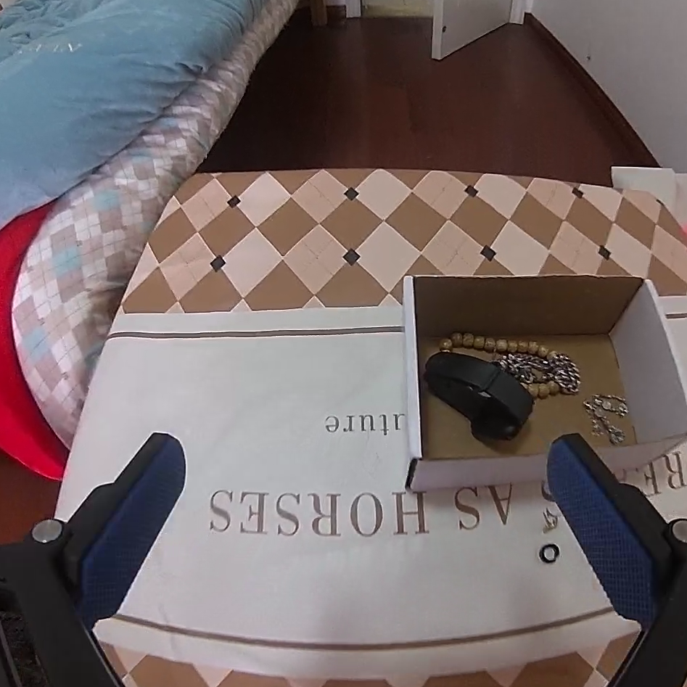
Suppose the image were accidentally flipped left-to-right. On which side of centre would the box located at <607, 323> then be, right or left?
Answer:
left
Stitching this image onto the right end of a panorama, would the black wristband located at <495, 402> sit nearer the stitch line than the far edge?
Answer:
no
